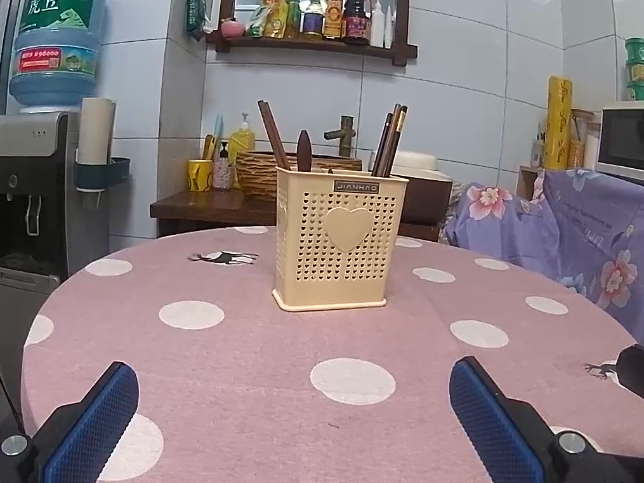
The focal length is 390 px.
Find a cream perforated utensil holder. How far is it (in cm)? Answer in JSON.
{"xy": [336, 230], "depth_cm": 41.2}
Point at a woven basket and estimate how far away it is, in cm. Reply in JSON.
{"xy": [255, 167], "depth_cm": 104.2}
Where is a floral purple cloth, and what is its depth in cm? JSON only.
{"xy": [615, 224], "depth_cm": 77.8}
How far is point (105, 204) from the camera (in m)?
1.05
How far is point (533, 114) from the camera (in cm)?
129.7
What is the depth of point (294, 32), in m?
1.22
